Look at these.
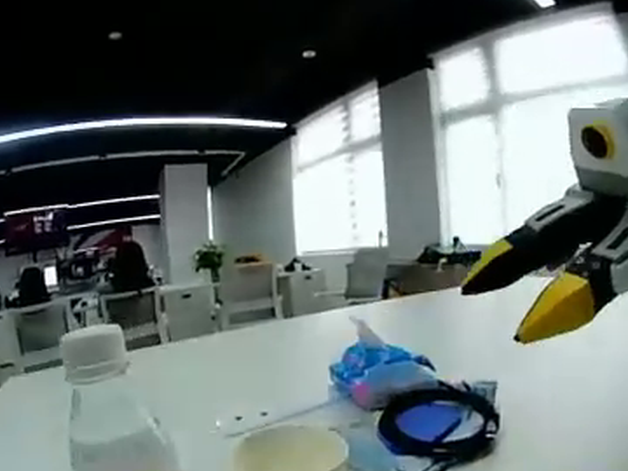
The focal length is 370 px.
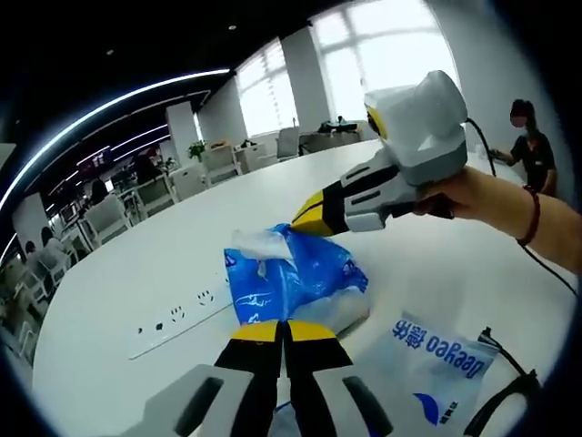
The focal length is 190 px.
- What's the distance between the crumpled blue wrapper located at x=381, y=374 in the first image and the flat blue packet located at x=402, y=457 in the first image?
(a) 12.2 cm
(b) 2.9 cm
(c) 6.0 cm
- a
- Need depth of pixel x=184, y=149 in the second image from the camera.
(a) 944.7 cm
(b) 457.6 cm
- b
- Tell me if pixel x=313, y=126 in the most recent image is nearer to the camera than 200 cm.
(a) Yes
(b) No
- b
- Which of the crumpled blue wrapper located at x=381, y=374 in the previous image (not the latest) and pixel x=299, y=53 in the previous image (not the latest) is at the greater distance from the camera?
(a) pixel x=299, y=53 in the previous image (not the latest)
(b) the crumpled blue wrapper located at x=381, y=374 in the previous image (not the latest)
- a
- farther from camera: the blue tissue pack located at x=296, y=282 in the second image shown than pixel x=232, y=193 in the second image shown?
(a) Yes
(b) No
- b
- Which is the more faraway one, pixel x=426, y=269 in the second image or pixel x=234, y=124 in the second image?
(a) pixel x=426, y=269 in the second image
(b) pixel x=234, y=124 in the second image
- b
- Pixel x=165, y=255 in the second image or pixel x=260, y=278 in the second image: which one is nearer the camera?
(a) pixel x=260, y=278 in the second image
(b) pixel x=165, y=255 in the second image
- a
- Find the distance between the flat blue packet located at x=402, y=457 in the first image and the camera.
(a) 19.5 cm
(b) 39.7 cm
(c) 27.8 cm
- c
